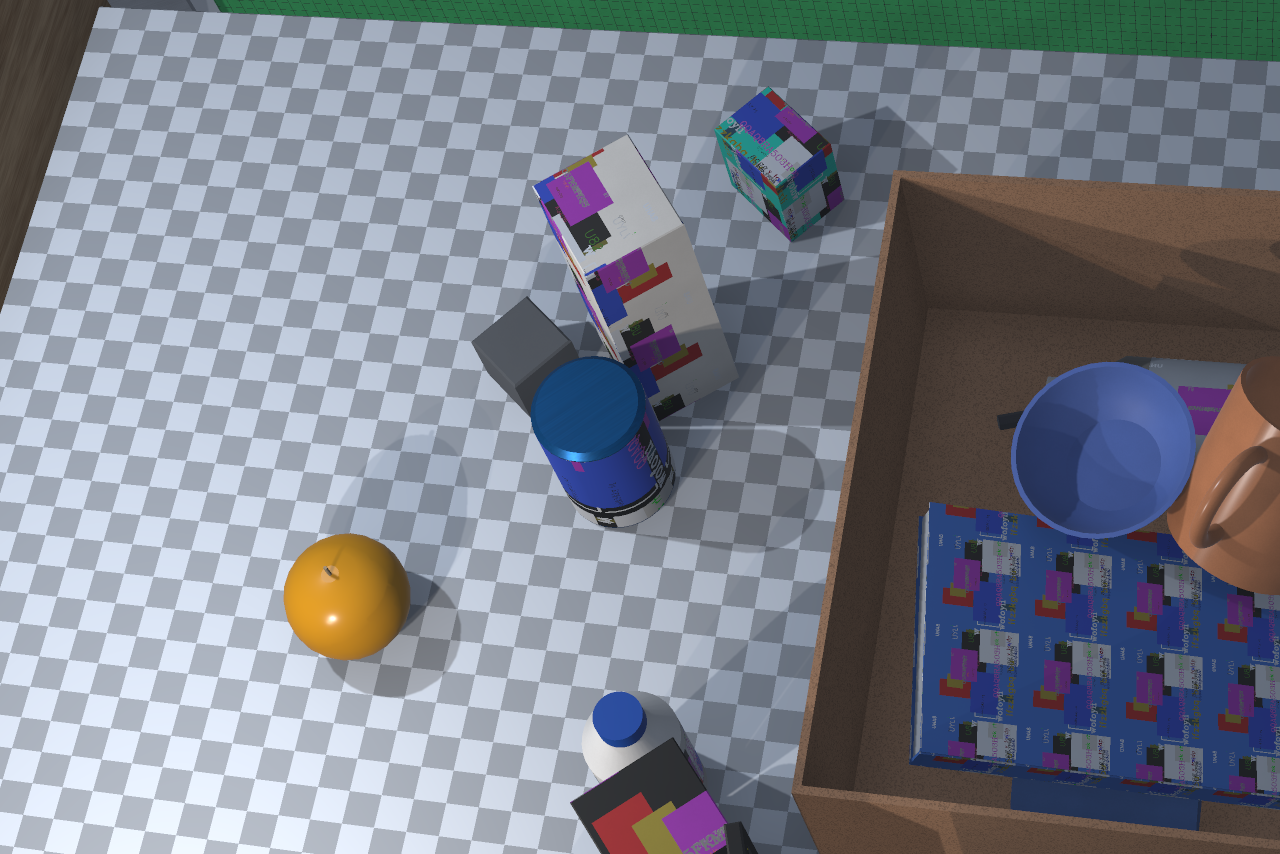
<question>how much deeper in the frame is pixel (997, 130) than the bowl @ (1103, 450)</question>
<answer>0.26 meters.</answer>
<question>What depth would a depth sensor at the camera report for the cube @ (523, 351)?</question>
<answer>1.75 meters.</answer>
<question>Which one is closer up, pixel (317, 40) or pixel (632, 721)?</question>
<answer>Pixel (632, 721).</answer>
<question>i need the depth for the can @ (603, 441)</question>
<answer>1.64 meters.</answer>
